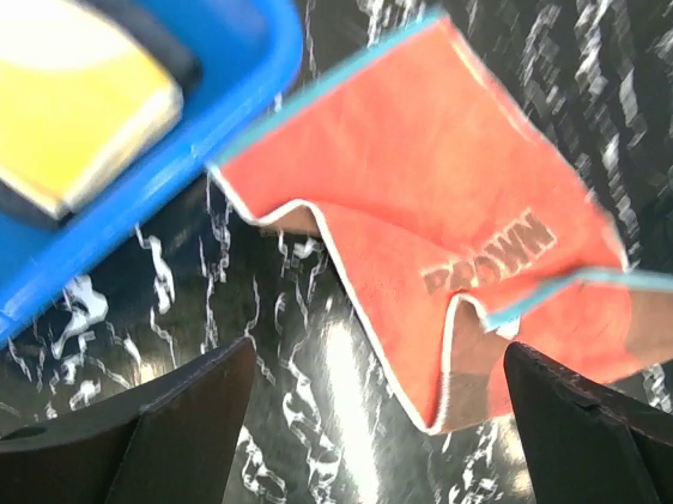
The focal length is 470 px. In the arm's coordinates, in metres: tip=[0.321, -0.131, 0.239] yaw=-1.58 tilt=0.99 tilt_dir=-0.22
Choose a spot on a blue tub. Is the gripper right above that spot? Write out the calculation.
Blue tub: at (246, 41)
Where the gripper would land: (294, 340)
Error right in the picture ≈ -0.046 m
Error up in the picture ≈ 0.179 m
Picture right, in the arm's axes = (cos(yaw), sin(yaw)) = (cos(-1.58), sin(-1.58)) = (-0.009, -1.000)
Picture up, in the arm's axes = (-sin(yaw), cos(yaw)) = (1.000, -0.009)
Move = error right · picture right + error up · picture up = -0.046 · (-0.009, -1.000) + 0.179 · (1.000, -0.009) = (0.179, 0.044) m
Goal = tip + move = (0.321, -0.131) + (0.179, 0.044) = (0.500, -0.087) m
Distance to move = √(0.179² + 0.044²) = 0.184 m
Lined up (within 0.02 m)? 0.184 ≥ 0.02, so no
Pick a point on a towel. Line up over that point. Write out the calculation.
Towel: at (446, 208)
Where the gripper would land: (294, 340)
Error right in the picture ≈ 0.126 m
Error up in the picture ≈ 0.115 m
Picture right, in the arm's axes = (cos(yaw), sin(yaw)) = (cos(-1.58), sin(-1.58)) = (-0.009, -1.000)
Picture up, in the arm's axes = (-sin(yaw), cos(yaw)) = (1.000, -0.009)
Move = error right · picture right + error up · picture up = 0.126 · (-0.009, -1.000) + 0.115 · (1.000, -0.009) = (0.114, -0.127) m
Goal = tip + move = (0.321, -0.131) + (0.114, -0.127) = (0.435, -0.258) m
Distance to move = √(0.114² + (-0.127)²) = 0.171 m
Lined up to begin with (within 0.02 m)? 0.171 ≥ 0.02, so no
